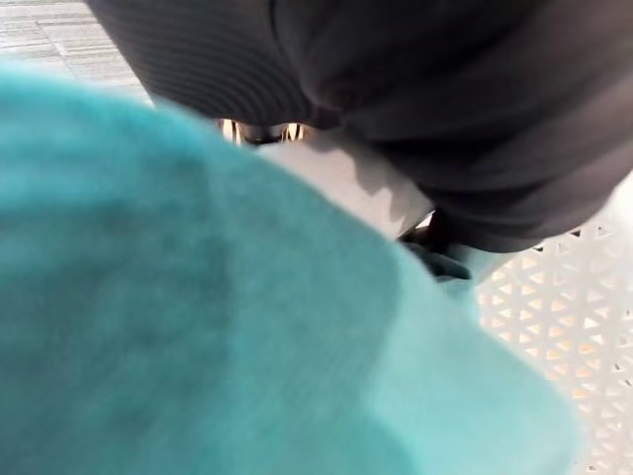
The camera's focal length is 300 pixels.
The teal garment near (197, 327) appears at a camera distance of 0.037 metres.
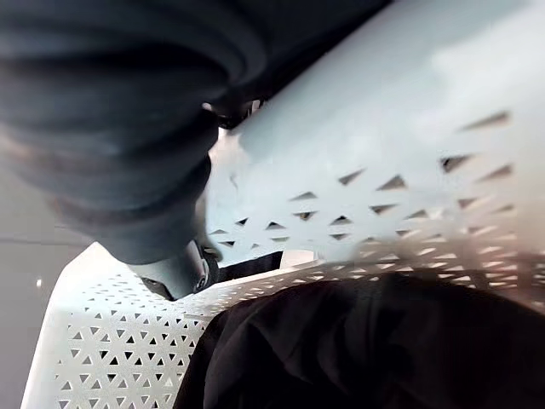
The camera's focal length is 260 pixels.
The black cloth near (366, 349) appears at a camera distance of 0.107 metres.
